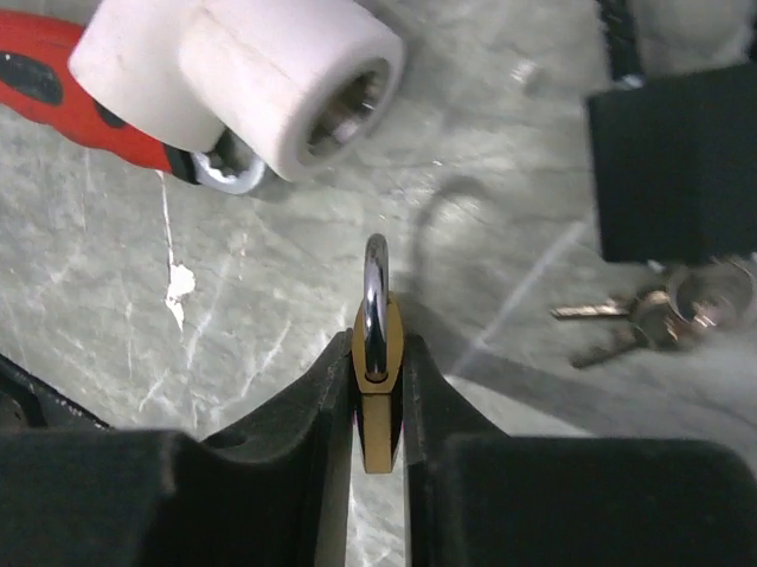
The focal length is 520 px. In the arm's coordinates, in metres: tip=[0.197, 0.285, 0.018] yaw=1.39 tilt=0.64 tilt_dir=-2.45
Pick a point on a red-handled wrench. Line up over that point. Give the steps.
Red-handled wrench: pixel (2, 49)
Going straight down, the gripper lands at: (394, 332)
Offset right in the picture ≈ -0.130 m
Offset up in the picture ≈ 0.076 m
Picture right, in the arm's axes = (cos(yaw), sin(yaw)) = (cos(1.39), sin(1.39)) = (0.180, 0.984)
Picture up, in the arm's axes = (-sin(yaw), cos(yaw)) = (-0.984, 0.180)
Move = offset right × picture right + offset up × picture up = -0.130 × (0.180, 0.984) + 0.076 × (-0.984, 0.180) = (-0.098, -0.114) m
Goal = tip + move = (0.197, 0.285) + (-0.098, -0.114) = (0.099, 0.171) m
Distance to move = √((-0.098)² + (-0.114)²) = 0.150 m
Already lined up (within 0.02 m)? 0.150 ≥ 0.02, so no
